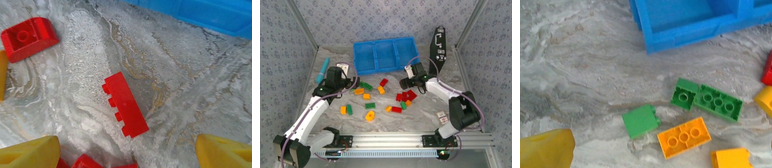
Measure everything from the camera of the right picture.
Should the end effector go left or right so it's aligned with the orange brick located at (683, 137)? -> right
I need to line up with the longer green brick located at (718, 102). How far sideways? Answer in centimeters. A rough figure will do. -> 7 cm to the right
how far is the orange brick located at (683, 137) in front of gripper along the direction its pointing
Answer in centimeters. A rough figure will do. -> 13 cm
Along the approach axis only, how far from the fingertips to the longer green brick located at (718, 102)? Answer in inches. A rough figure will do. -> 7 in
